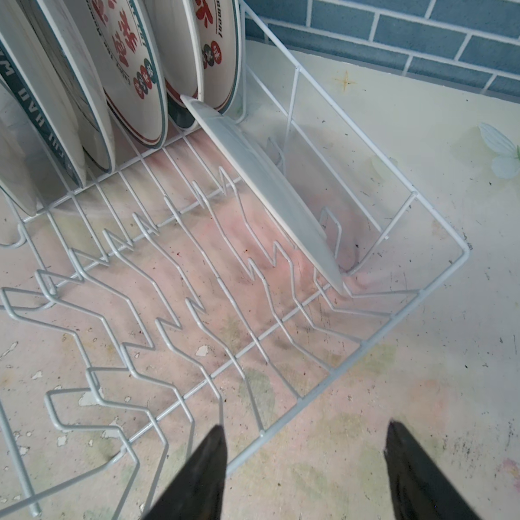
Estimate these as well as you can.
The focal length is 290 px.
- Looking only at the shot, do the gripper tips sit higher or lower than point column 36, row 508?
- higher
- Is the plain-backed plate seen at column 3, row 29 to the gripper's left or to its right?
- left
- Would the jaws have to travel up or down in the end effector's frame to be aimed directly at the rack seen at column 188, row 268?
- down
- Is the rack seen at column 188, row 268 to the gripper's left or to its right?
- left
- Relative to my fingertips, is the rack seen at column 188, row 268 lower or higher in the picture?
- higher
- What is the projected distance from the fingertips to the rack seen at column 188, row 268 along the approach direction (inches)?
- 8.5 inches
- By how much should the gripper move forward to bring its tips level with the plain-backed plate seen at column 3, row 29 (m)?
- 0.150 metres
